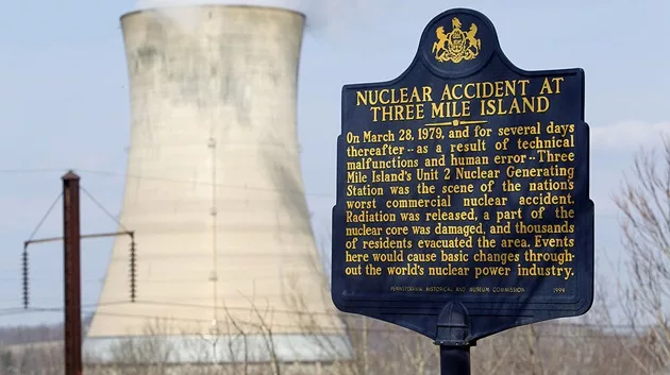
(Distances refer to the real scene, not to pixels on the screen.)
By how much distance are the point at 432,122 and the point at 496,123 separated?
1.29 feet

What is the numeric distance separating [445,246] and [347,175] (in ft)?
2.50

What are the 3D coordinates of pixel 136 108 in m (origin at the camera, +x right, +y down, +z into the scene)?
(-3.41, -1.35, 26.19)

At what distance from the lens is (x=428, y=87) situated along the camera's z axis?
8.85m

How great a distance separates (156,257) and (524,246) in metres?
18.8

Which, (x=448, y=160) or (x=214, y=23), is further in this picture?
(x=214, y=23)

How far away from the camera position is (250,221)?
26734 millimetres

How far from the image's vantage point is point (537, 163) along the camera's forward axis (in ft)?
27.7

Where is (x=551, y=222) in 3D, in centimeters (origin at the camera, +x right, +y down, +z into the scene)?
(119, 19, 840)

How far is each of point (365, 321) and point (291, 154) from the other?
3.33 m

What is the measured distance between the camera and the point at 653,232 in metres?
18.0

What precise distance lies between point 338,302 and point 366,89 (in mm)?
1272

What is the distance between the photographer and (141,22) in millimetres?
26125

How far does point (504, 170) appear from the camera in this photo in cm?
853

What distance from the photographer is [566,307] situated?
836cm

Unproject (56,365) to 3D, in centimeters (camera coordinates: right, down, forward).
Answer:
(-664, 427, 3634)

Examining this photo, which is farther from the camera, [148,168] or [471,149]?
[148,168]

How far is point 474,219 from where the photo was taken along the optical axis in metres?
8.55

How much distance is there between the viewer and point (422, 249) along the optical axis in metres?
8.70

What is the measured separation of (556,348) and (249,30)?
882cm

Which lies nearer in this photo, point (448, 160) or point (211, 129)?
point (448, 160)
